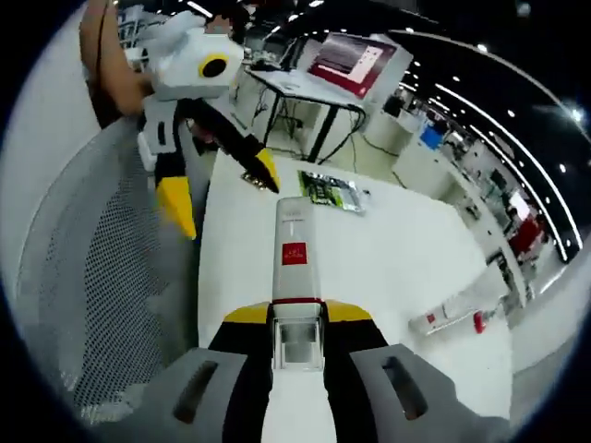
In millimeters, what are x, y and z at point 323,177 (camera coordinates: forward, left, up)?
(471, -65, 99)

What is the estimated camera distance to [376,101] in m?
3.479

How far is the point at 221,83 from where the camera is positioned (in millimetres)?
139

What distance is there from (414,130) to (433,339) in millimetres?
3295

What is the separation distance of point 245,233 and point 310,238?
183mm

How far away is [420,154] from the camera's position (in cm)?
229.2

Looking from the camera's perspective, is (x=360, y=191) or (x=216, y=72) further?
(x=360, y=191)

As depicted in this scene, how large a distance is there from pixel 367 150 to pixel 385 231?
2.958 meters

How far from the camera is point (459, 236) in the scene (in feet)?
2.150

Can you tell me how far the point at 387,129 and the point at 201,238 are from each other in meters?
3.753

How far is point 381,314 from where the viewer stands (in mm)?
281

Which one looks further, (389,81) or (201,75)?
(389,81)

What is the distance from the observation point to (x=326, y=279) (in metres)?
0.290

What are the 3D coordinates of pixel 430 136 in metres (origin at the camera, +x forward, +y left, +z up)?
(2.235, -2.000, 1.226)

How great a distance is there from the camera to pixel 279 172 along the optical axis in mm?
422

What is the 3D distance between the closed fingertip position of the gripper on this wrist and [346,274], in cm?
20.0

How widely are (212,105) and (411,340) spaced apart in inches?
18.07

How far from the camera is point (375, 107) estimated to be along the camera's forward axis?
3402 millimetres

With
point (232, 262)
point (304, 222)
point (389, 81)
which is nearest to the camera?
point (304, 222)

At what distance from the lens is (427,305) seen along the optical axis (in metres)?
0.331

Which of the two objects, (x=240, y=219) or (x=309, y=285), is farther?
(x=240, y=219)

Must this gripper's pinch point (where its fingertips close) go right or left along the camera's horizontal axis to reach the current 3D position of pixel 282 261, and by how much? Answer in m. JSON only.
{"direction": "left", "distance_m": 0.021}

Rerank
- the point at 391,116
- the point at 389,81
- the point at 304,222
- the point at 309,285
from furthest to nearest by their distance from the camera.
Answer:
the point at 389,81 > the point at 391,116 > the point at 304,222 > the point at 309,285

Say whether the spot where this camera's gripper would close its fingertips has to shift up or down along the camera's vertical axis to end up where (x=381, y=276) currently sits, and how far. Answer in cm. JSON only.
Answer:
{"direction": "down", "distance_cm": 5.6}

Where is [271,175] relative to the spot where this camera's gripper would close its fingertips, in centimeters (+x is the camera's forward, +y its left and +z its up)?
(8.3, 4.0, 10.2)

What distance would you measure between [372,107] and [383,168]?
1.748 meters

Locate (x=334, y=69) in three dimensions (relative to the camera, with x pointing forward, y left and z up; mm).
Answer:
(524, -130, 514)
